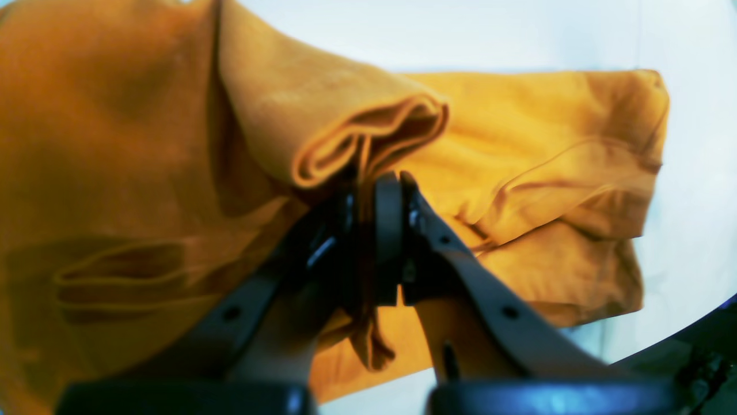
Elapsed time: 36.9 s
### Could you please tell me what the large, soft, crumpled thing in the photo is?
It is a piece of folded fabric, possibly a garment.

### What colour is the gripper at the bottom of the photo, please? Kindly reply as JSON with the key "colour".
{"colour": "black"}

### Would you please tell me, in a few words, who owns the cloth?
Sorry, I can't tell from the photo.

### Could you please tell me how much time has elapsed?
The elapsed time is 36.9 s.

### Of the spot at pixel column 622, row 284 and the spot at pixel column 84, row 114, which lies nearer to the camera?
the spot at pixel column 84, row 114

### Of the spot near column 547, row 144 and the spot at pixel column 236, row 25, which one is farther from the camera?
the spot near column 547, row 144

